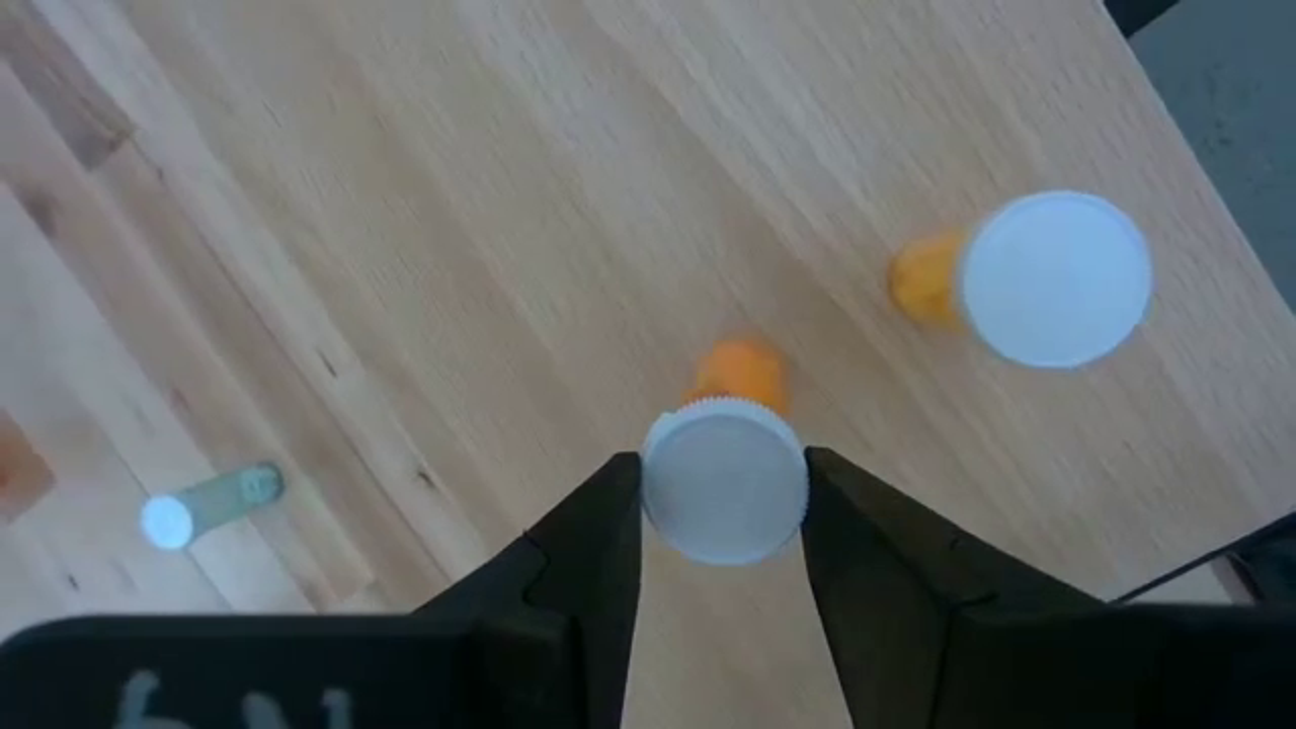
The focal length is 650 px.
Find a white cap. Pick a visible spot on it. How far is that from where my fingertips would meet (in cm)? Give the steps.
Where the fingertips would meet: at (720, 478), depth ≈ 10.9 cm
White cap: at (725, 482), depth ≈ 10.2 cm
Ahead = object depth - fingertip depth = 10.2 - 10.9 = -0.7 cm
Right of the fingertips ≈ 0.0 cm
Down from the fingertips ≈ 0.0 cm
Total distance = √(ahead² + right² + down²) = √((-0.7)² + 0.0² + 0.0²) = 0.7 cm
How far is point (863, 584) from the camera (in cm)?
7.7
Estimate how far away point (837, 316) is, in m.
0.156
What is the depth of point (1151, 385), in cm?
14.9
